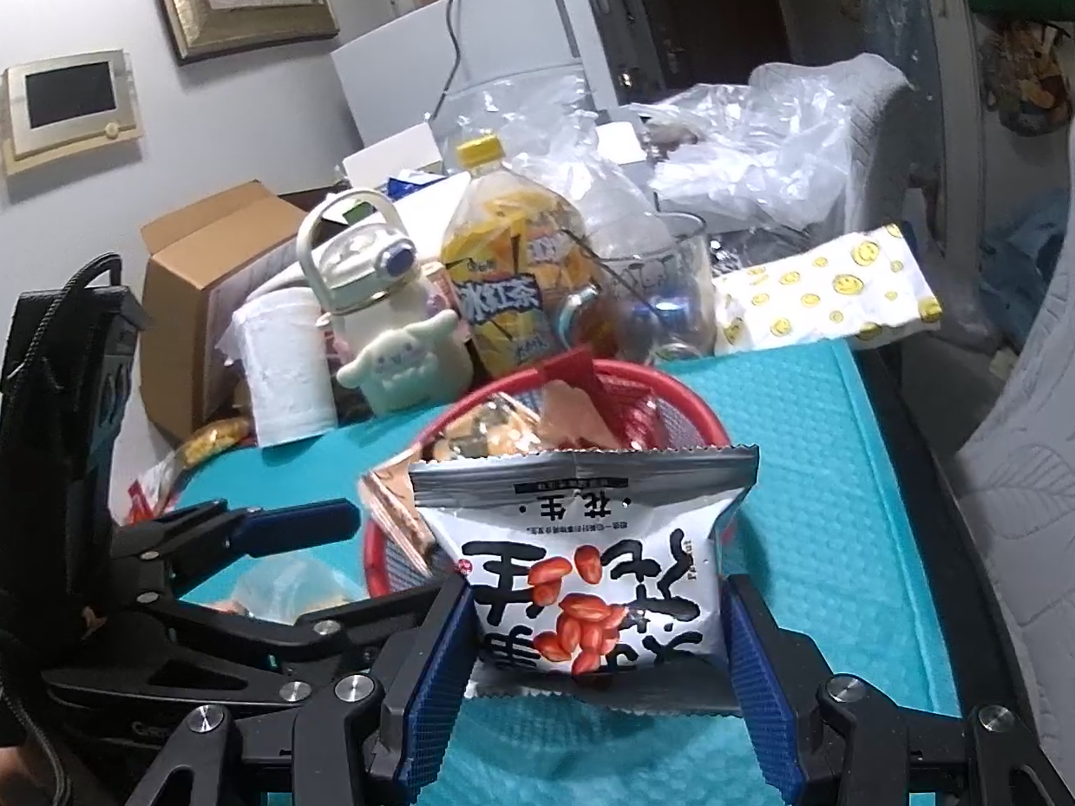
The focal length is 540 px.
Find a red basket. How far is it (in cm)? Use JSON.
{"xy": [691, 425], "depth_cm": 24.7}
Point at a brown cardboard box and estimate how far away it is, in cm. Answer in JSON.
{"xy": [214, 249], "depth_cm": 42.9}
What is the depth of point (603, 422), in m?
0.209
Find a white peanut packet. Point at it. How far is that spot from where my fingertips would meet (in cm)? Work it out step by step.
Where the fingertips would meet: pixel (606, 591), depth: about 12.9 cm
White peanut packet: pixel (586, 558), depth: about 11.2 cm
Ahead = object depth - fingertip depth = 11.2 - 12.9 = -1.7 cm
Right of the fingertips: about -0.4 cm
Down from the fingertips: about -1.2 cm
Total distance = sqrt(ahead^2 + right^2 + down^2) = sqrt((-1.7)^2 + (-0.4)^2 + (-1.2)^2) = 2.1 cm
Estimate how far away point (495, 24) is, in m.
0.720
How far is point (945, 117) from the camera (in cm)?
122.8
